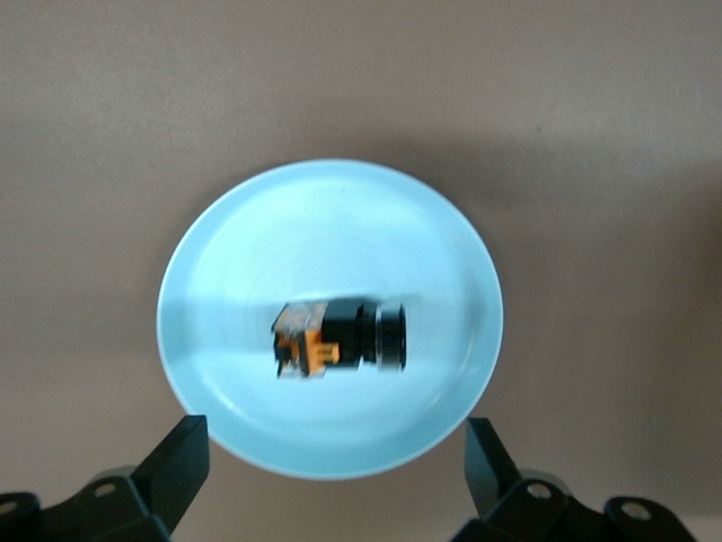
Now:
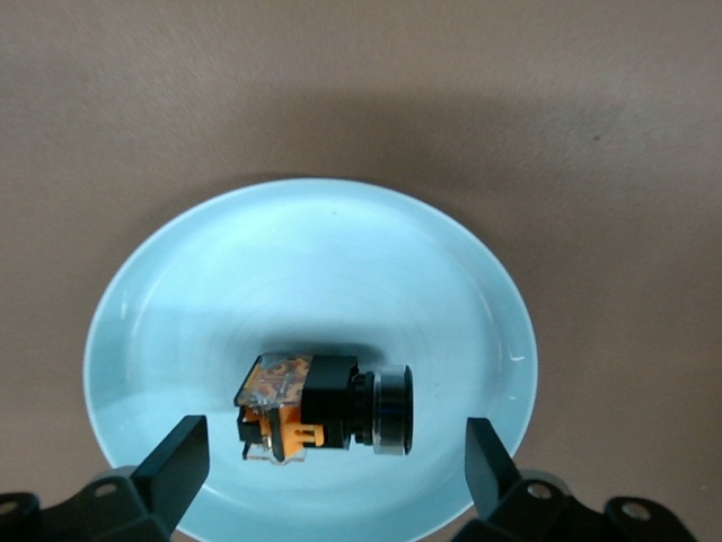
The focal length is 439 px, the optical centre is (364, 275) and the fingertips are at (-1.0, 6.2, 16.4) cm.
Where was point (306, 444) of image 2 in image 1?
[325, 362]
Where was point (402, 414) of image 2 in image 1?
[397, 337]
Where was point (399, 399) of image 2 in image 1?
[395, 326]
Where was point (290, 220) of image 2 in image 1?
[308, 196]
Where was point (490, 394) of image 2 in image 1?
[468, 333]
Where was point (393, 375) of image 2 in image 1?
[390, 310]
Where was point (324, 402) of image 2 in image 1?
[339, 328]
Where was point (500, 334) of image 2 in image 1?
[473, 283]
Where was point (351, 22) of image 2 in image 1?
[352, 49]
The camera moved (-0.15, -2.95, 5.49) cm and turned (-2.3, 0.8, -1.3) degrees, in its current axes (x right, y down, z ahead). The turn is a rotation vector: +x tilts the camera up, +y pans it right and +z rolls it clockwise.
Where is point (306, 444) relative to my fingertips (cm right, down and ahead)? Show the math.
In image 1: (325, 362)
Lens distortion: small
Without the rotation = (325, 362) rotated by (2.3, -0.8, 1.3) degrees = (317, 343)
Shift in y = 343 - 444 = -101 px
Pixels from centre = 343 - 275 = 68 px
Depth = (focal length * move down - pixels from centre * move ahead) / shift = (439 * (-2.95) - 68 * 5.49) / (-101) = (-1295.05 - 373.32) / (-101) = -1668.37 / (-101) = 16.5 cm
Right of the camera = (x - centre x) * depth / focal length = (306 - 364) * 16.5 / 439 = -2.2 cm
Down from the camera = (y - centre y) * depth / focal length = (444 - 275) * 16.5 / 439 = 6.4 cm
From the fingertips = (right, down, depth) - fingertips = (-2.2, 6.4, 16.5) - (-1.0, 6.2, 16.4) = (-1.2, 0.2, 0.1) cm
Is that point where the fingertips would close? yes
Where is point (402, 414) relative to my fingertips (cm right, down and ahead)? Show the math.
In image 1: (397, 337)
Lens distortion: small
Without the rotation = (397, 337) rotated by (2.3, -0.8, 1.3) degrees = (389, 320)
Shift in y = 320 - 414 = -94 px
Pixels from centre = 320 - 275 = 45 px
Depth = (focal length * move down - pixels from centre * move ahead) / shift = (439 * (-2.95) - 45 * 5.49) / (-94) = (-1295.05 - 247.05) / (-94) = -1542.1 / (-94) = 16.4 cm
Right of the camera = (x - centre x) * depth / focal length = (402 - 364) * 16.4 / 439 = 1.4 cm
Down from the camera = (y - centre y) * depth / focal length = (414 - 275) * 16.4 / 439 = 5.2 cm
From the fingertips = (right, down, depth) - fingertips = (1.4, 5.2, 16.4) - (-1.0, 6.2, 16.4) = (2.4, -1.0, 0.0) cm
Is that point where the fingertips would close? maybe
